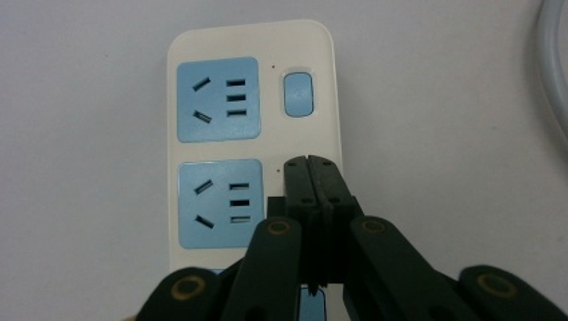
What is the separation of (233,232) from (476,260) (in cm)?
11.0

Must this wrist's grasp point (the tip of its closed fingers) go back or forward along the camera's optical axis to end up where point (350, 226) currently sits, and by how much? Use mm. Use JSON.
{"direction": "back", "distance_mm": 41}

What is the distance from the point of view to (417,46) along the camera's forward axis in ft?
0.47

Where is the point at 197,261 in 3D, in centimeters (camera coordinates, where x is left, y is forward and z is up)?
(3.3, 11.3, -4.0)

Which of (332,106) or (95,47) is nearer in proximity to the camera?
(332,106)

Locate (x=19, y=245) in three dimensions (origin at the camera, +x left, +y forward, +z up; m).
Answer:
(0.136, 0.149, -0.044)

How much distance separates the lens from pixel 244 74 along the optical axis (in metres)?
0.12

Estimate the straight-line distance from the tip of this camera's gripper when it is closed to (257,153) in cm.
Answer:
2.3

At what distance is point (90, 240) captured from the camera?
0.15m

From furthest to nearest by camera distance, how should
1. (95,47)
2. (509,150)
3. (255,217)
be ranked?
(95,47) > (509,150) > (255,217)

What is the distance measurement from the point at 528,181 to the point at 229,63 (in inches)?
5.69

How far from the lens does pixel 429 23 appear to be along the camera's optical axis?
0.472 ft

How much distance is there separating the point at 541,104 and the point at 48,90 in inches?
9.87

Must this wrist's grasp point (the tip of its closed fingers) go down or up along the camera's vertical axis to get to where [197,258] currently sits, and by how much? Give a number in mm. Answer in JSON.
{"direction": "down", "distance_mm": 32}

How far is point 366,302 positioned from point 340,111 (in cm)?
9.7

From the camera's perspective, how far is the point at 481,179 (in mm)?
134

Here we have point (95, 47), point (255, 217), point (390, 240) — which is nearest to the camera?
point (390, 240)

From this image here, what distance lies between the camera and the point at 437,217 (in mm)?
134

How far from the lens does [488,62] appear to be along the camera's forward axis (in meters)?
0.14

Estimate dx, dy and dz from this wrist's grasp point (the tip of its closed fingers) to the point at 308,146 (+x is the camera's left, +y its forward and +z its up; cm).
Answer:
(0.0, 0.2, 1.2)

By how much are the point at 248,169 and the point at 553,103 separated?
0.14 meters

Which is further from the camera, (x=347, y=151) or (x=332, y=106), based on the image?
(x=347, y=151)

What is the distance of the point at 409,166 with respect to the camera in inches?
5.41

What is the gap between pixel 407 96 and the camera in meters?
0.14

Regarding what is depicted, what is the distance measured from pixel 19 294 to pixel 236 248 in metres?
0.12

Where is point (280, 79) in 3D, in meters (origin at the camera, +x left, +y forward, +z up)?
(0.001, 0.117, 0.033)

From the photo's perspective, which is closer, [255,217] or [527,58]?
[255,217]
